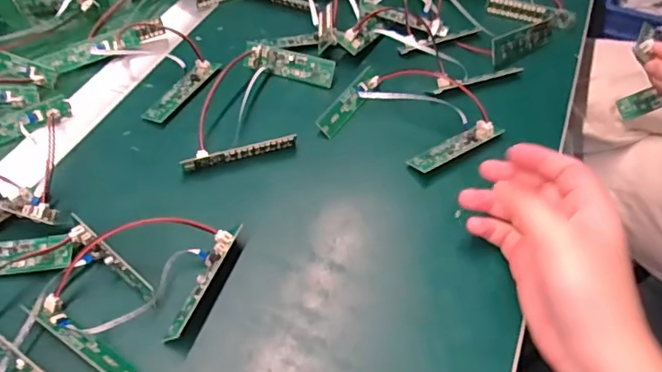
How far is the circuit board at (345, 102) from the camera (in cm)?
44.0
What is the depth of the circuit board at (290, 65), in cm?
46.6
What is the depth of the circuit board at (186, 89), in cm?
44.9
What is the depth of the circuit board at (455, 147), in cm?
41.0
